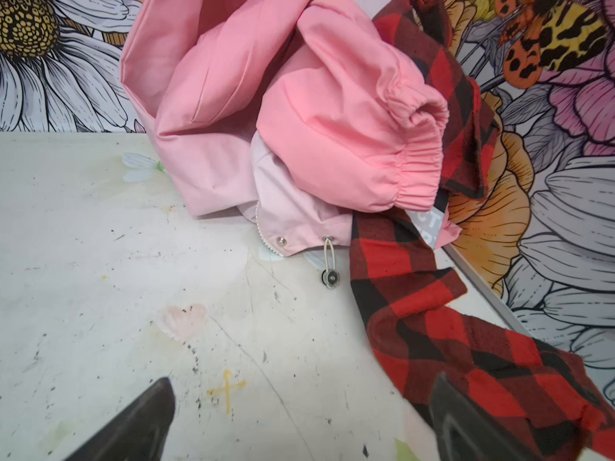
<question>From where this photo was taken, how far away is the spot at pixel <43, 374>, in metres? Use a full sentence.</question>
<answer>The spot at pixel <43, 374> appears at a camera distance of 0.165 metres.</answer>
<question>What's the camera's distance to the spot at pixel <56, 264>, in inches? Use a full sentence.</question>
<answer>The spot at pixel <56, 264> has a depth from the camera of 9.0 inches.</answer>
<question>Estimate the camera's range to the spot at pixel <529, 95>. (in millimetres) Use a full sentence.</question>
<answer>The spot at pixel <529, 95> has a depth from the camera of 294 millimetres.</answer>
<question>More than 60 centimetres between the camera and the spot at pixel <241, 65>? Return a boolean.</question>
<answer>false</answer>
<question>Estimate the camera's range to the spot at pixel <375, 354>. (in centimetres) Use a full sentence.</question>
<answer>The range from the camera to the spot at pixel <375, 354> is 19.4 centimetres.</answer>
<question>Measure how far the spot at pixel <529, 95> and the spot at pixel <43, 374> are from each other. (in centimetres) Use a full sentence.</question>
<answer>The spot at pixel <529, 95> and the spot at pixel <43, 374> sit about 49.4 centimetres from each other.</answer>
